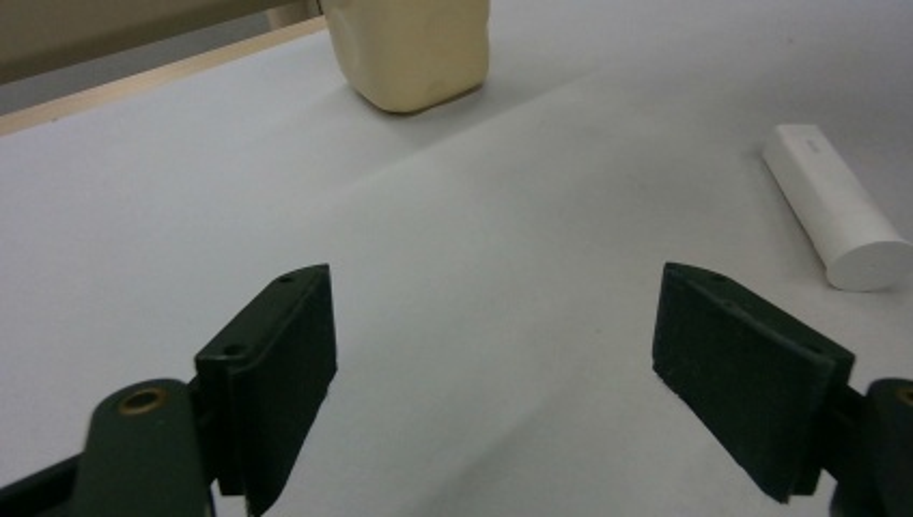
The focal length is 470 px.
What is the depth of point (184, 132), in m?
0.303
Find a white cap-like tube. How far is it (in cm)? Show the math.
Location: (834, 212)
Edges: (806, 229), (861, 185)
Apparent size = sqrt((861 - 806)^2 + (229 - 185)^2) = 70 px
Real size ≈ 2.7 cm
Distance from the camera = focal length * real size / apparent size = 470 * 2.7 / 70 = 18.1 cm
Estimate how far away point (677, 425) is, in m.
0.152
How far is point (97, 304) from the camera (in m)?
0.206
